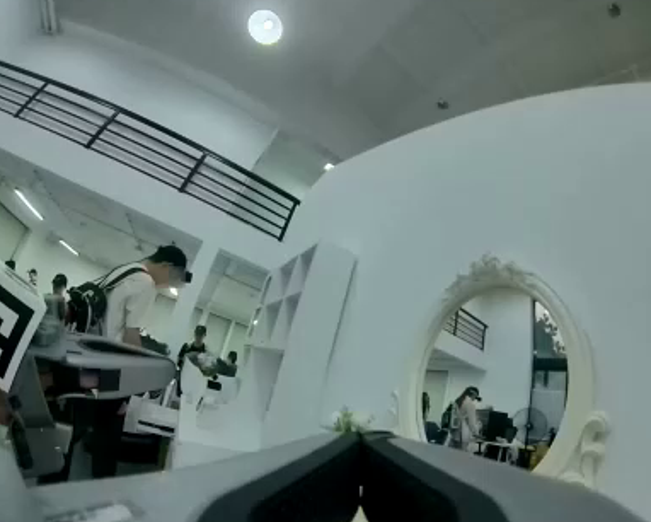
The front-to-back separation from the surface at x=304, y=314 back to the surface at x=176, y=120 is 2.61 m.
Weighing the surface at x=336, y=285 against the surface at x=505, y=444 for camera distance, the nearer is the surface at x=505, y=444.
In camera coordinates, the surface at x=200, y=248 has a depth of 3.40 m.
Of the surface at x=147, y=220 and the surface at x=483, y=231, nearest the camera position is the surface at x=483, y=231.
